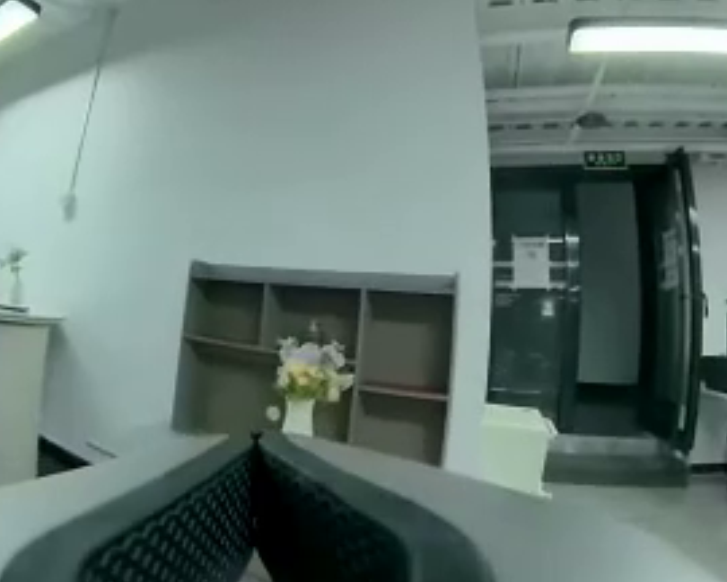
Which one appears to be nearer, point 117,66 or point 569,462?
point 117,66

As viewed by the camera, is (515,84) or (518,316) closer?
(515,84)

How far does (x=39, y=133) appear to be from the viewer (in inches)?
70.81

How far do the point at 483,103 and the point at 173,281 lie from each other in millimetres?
1267

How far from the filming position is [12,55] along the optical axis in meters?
1.980

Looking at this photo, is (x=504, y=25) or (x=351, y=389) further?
(x=504, y=25)

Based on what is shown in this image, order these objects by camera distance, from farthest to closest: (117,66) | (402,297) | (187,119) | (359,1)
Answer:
(117,66) > (187,119) > (359,1) > (402,297)

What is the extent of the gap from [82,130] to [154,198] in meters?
0.773

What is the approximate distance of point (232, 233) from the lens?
1396 millimetres

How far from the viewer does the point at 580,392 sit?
142.82 inches

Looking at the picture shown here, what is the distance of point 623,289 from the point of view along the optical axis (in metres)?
3.600

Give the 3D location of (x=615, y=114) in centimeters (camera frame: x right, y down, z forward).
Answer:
(198.1, -125.7, 283.7)

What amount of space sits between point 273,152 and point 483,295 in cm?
85.6

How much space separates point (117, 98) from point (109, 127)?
0.171m

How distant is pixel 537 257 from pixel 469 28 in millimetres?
2761

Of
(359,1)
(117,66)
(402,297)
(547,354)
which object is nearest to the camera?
(402,297)

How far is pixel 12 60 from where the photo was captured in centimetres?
202.5

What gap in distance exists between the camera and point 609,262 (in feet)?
11.922

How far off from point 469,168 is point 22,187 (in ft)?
7.848

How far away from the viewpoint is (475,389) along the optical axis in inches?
46.03

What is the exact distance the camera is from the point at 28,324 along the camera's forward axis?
1191 millimetres

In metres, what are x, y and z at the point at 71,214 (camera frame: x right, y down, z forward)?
(-1.429, -0.359, 1.635)

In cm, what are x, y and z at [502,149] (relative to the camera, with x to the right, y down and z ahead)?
(120.1, -115.0, 333.8)
